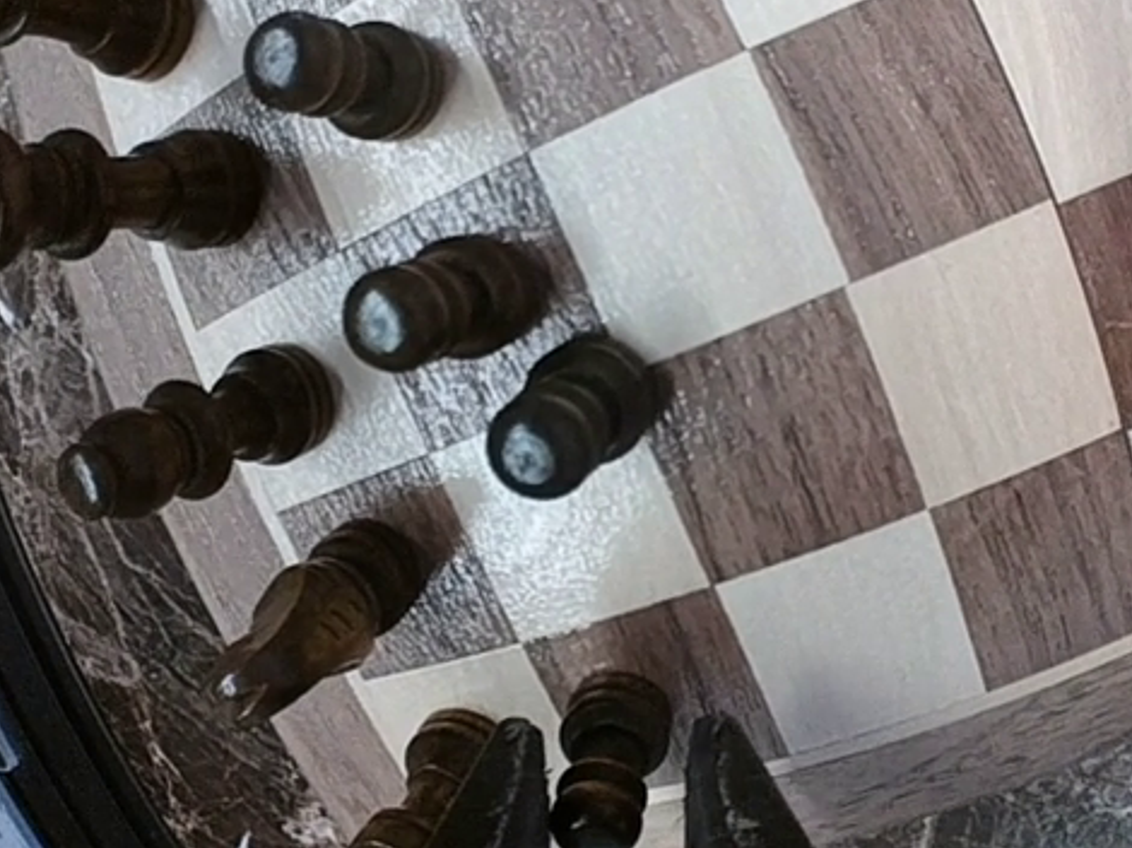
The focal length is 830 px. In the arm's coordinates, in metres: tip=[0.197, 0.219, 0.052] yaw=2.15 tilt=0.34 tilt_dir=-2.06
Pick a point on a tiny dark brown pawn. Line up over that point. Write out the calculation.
Tiny dark brown pawn: at (617, 728)
Spot straight below the gripper: (616, 753)
Gap right in the image ≈ -0.001 m
Gap up in the image ≈ -0.002 m
Image right, in the arm's axes = (cos(yaw), sin(yaw)) = (cos(2.15), sin(2.15)) = (-0.547, 0.837)
Image up, in the arm's axes = (-sin(yaw), cos(yaw)) = (-0.837, -0.547)
Move = gap right · image right + gap up · image up = -0.001 · (-0.547, 0.837) + (-0.002) · (-0.837, -0.547) = (0.002, 0.000) m
Target = tip + move = (0.197, 0.219) + (0.002, 0.000) = (0.199, 0.219) m
Distance to move = √(0.002² + 0.000²) = 0.002 m
Lined up before moving (within 0.02 m)? 0.002 < 0.02, so yes
